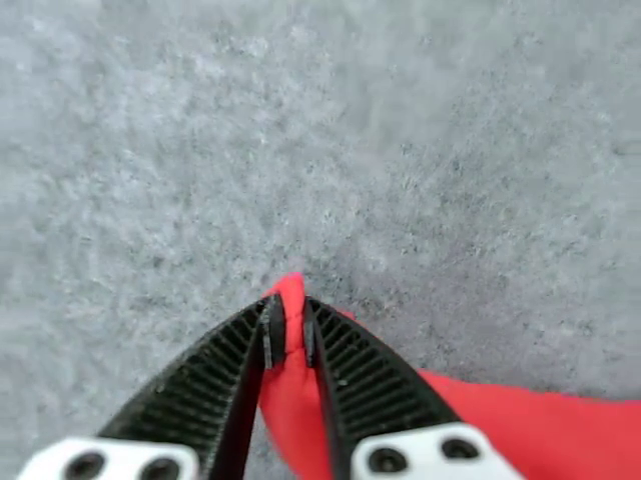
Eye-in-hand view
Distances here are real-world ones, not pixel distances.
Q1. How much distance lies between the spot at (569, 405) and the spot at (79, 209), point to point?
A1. 172 millimetres

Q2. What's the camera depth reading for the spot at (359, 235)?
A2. 161 millimetres

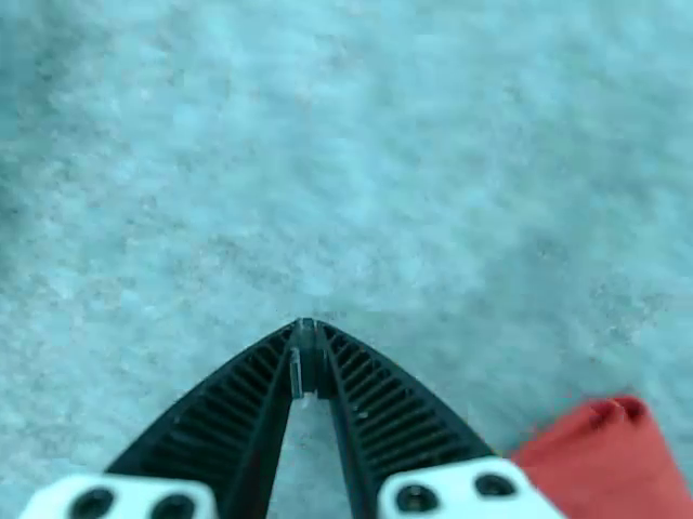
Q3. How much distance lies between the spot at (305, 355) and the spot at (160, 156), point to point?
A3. 66 millimetres

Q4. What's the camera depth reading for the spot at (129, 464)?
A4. 81 millimetres

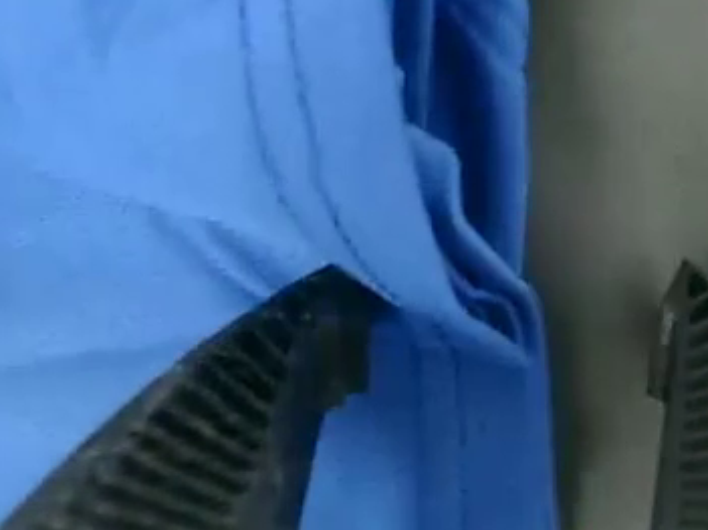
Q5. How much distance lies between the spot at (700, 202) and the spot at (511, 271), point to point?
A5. 36 millimetres

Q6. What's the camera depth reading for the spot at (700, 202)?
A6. 146 millimetres

